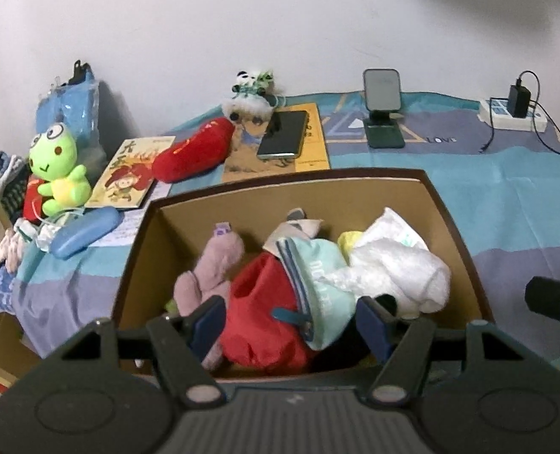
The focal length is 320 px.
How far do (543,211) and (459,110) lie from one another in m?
0.326

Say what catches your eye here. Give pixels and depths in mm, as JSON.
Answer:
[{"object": "green frog plush", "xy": [57, 168], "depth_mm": 503}]

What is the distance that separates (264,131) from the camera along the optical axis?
603mm

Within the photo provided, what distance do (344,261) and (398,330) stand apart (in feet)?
0.688

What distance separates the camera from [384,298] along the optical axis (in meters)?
0.242

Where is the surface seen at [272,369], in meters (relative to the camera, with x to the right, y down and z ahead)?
(-0.008, 0.121, 0.250)

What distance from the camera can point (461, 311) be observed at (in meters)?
0.243

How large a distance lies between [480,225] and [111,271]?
55.3 centimetres

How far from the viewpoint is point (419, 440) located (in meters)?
0.042

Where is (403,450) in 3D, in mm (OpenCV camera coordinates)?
(20, 38, 40)

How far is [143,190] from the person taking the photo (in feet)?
1.781

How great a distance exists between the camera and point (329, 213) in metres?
0.372

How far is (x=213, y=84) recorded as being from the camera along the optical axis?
25.09 inches

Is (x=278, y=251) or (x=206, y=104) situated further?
(x=206, y=104)

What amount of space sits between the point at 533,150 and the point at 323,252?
52.1 centimetres

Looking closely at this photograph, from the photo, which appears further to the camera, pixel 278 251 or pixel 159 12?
pixel 159 12

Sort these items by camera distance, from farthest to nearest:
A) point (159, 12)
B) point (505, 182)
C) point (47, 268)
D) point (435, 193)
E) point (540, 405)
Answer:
point (159, 12)
point (47, 268)
point (505, 182)
point (435, 193)
point (540, 405)

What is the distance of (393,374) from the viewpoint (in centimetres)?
6.5
